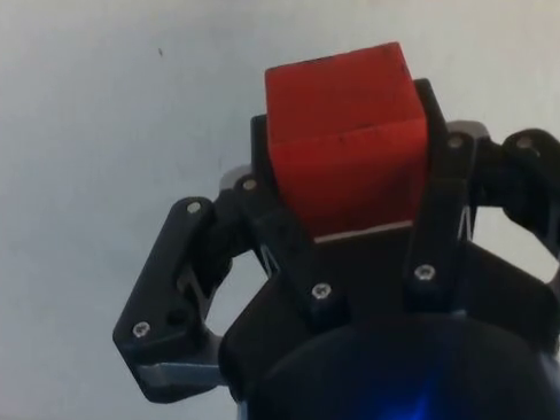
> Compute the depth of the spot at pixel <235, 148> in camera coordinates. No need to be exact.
Around 18 in.
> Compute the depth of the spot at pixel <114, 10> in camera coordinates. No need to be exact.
Around 16 in.
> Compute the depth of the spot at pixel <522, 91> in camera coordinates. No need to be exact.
Around 17 in.
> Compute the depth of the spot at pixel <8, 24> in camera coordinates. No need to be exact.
Around 16 in.
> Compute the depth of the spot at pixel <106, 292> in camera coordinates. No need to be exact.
Around 22 in.
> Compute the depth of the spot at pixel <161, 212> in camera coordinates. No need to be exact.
Around 20 in.
